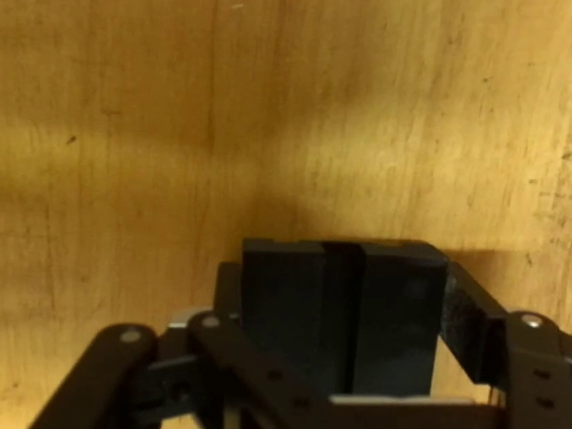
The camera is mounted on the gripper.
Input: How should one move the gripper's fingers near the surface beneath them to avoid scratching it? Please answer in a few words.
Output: Slowly, without dragging them.
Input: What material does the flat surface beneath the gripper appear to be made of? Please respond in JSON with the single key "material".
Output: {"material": "wood"}
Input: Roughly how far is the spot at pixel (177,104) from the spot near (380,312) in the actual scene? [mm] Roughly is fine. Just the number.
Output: 89
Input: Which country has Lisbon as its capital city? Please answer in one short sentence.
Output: Lisbon is the capital of Portugal.
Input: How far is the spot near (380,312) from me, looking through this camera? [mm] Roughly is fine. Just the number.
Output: 152
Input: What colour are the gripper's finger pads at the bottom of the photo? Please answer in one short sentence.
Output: The finger pads are black.
